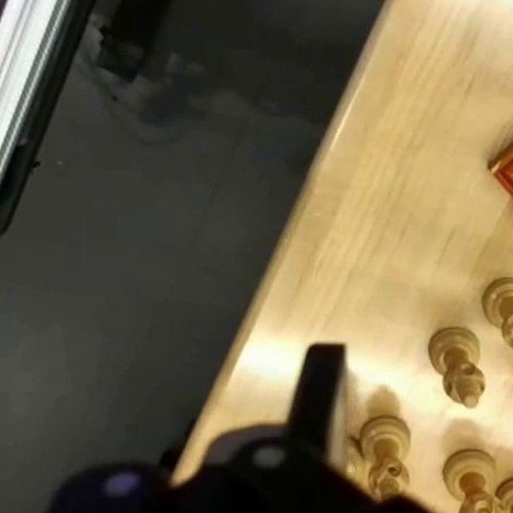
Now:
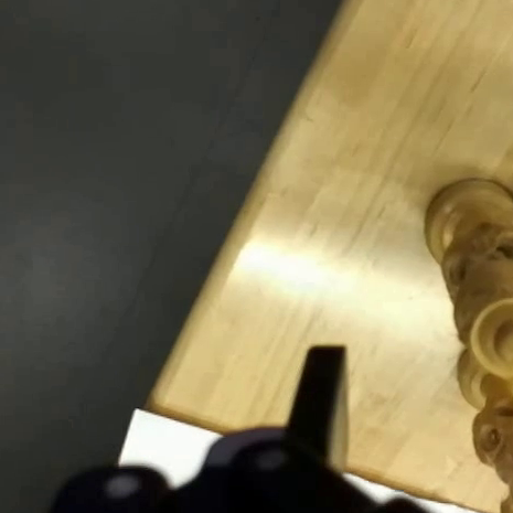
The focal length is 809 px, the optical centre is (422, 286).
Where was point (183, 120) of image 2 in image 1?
[146, 267]
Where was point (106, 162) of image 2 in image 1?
[78, 308]
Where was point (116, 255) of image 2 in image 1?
[89, 389]
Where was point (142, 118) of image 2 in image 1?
[110, 268]
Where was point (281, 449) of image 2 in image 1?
on the gripper
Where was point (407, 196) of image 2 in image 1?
hidden
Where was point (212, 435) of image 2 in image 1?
out of view
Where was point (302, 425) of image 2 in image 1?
on the gripper
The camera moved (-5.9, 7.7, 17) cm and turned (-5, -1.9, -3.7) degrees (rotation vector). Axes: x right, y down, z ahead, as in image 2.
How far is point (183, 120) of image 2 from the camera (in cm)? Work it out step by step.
Same point in image 1: (146, 267)
Lens distortion: small
Corrected for the turn = (146, 267) rotated by (5, 1.9, 3.7) degrees = (178, 180)
Disparity in y = 180 - 120 = 60 px
Pixels from centre = 180 - 286 = -106 px
Depth = (focal length × move down - pixels from centre × move ahead) / disparity = (809 × 7.7 - (-106) × 17) / 60 = (6229.3 - (-1802)) / 60 = 8031.3 / 60 = 133.9 cm
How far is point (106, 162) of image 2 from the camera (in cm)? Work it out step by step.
Same point in image 1: (78, 308)
Lens distortion: small
Corrected for the turn = (78, 308) rotated by (5, 1.9, 3.7) degrees = (110, 216)
Disparity in y = 216 - 162 = 54 px
Pixels from centre = 216 - 286 = -70 px
Depth = (focal length × move down - pixels from centre × move ahead) / disparity = (809 × 7.7 - (-70) × 17) / 54 = (6229.3 - (-1190)) / 54 = 7419.3 / 54 = 137.4 cm
